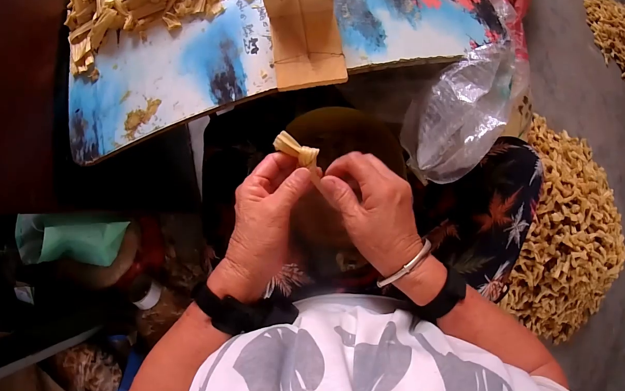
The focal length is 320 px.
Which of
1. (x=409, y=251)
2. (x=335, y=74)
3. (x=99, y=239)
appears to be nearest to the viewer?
(x=409, y=251)

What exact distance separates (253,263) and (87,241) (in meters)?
0.493

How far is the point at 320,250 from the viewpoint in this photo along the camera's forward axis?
521 mm

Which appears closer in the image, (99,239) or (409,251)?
(409,251)

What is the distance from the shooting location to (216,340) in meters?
0.269

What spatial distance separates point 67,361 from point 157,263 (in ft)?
1.198

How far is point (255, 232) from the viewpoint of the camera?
11.39 inches

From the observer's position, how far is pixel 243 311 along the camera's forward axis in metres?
0.285

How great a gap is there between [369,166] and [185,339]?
0.245 meters

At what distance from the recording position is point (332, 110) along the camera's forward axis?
63.7 cm

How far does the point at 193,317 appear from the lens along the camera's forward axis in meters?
0.276

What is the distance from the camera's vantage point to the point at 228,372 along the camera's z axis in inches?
8.28

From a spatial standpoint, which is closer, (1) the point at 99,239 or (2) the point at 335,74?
(2) the point at 335,74

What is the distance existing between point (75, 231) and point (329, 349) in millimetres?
573

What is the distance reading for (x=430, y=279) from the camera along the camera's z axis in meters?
0.282

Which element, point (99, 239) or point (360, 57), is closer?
point (360, 57)

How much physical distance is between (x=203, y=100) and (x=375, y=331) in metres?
0.299

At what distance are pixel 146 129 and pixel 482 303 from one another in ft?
1.354

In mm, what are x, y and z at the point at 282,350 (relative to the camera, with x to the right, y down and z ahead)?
(-25, 127, 241)

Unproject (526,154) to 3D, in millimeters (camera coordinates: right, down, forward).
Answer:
(322, -76, 406)

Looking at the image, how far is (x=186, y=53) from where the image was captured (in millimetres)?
341

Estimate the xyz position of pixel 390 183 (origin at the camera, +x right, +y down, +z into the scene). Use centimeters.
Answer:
(7.3, -1.3, 29.6)

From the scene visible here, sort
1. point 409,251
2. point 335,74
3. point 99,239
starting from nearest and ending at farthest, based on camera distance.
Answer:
point 409,251, point 335,74, point 99,239
